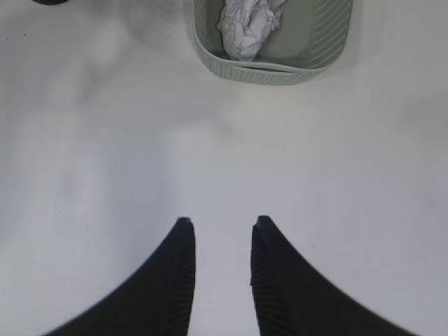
hand move to the basket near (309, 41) (centimetres; count left and down and forward as positive): [-11.0, -2.6, 33.0]
